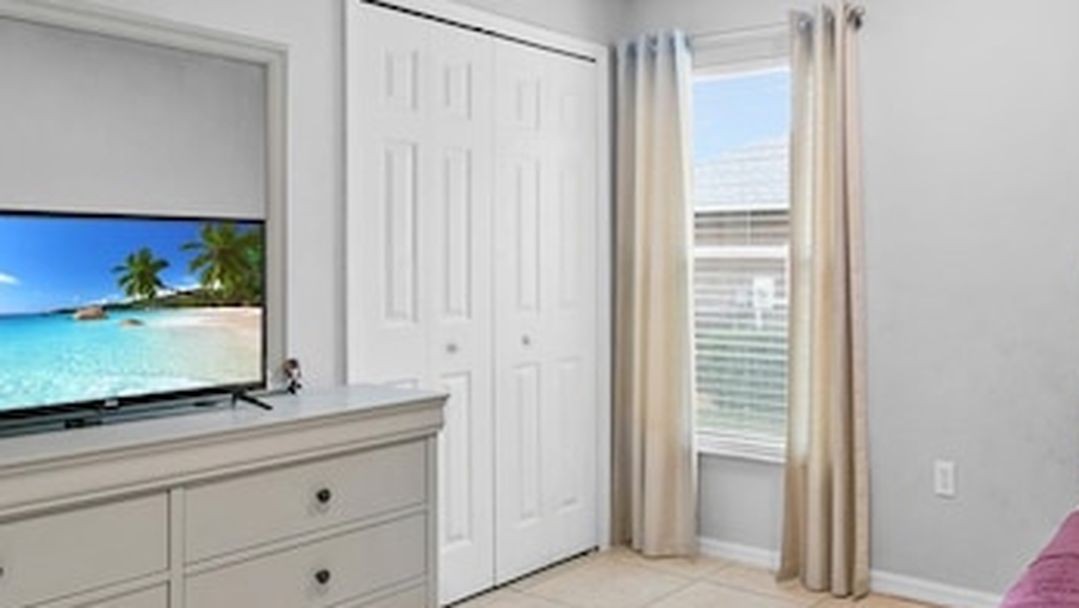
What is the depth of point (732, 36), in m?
3.986
